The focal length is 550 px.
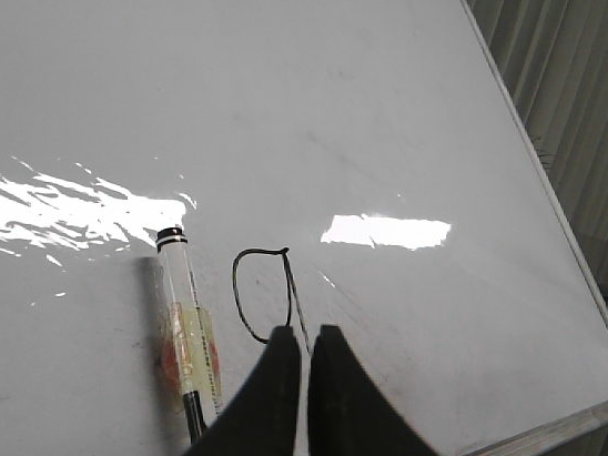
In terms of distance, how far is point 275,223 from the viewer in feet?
1.16

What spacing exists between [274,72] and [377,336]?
0.21 metres

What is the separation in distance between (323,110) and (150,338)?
24.0 centimetres

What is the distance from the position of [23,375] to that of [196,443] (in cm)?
19.2

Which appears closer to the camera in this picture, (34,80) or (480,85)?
(34,80)

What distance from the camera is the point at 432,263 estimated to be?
44.4 cm

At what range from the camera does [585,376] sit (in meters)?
0.54

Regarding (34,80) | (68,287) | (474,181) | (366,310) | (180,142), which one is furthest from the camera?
(474,181)

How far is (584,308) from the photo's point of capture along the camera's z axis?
593 mm

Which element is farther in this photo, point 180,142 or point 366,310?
point 366,310

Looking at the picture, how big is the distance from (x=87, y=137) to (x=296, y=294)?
15.1 cm

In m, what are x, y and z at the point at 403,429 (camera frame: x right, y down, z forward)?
(0.014, 0.028, 0.077)

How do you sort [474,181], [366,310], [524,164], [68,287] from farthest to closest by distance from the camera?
[524,164] > [474,181] > [366,310] > [68,287]

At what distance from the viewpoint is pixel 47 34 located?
0.30m

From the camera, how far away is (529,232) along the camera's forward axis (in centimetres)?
58.6

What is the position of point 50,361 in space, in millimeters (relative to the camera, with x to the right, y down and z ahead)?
(-109, 57, 240)

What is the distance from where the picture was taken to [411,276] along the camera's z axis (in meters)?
0.42

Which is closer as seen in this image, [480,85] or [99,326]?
[99,326]

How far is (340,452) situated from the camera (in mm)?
72

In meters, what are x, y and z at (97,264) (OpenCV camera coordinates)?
(-0.101, 0.018, 0.270)

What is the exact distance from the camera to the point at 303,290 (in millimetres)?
346

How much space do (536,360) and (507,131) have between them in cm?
29.2

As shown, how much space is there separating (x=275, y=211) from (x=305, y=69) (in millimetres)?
148
